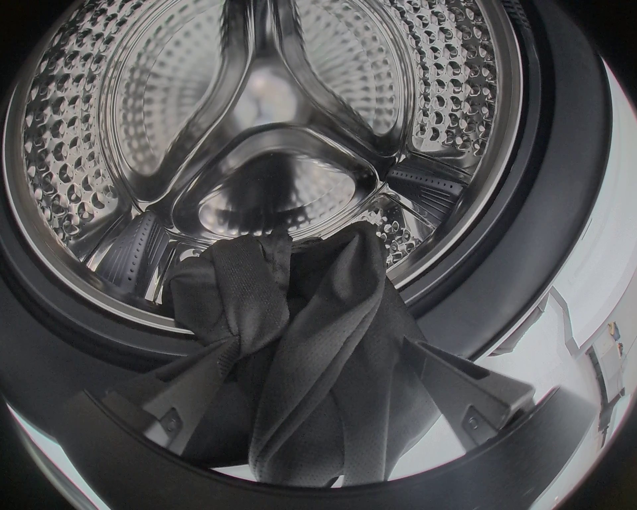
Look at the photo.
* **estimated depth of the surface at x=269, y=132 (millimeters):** 200
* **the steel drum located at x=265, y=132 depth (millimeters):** 198
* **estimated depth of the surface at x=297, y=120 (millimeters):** 199
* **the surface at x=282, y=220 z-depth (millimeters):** 312
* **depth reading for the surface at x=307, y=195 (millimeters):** 297
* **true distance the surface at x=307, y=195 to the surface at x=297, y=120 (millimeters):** 125
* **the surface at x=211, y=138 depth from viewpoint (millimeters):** 179
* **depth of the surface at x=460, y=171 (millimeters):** 183
